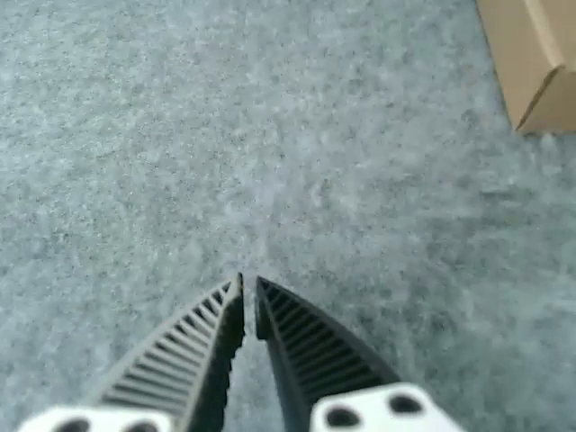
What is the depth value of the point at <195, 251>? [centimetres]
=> 18.1cm
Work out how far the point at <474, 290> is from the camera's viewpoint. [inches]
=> 6.4in
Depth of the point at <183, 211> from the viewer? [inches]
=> 7.4in
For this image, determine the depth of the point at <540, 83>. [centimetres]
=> 16.6cm
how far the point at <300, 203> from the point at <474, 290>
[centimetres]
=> 8.1cm
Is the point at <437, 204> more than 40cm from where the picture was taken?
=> no
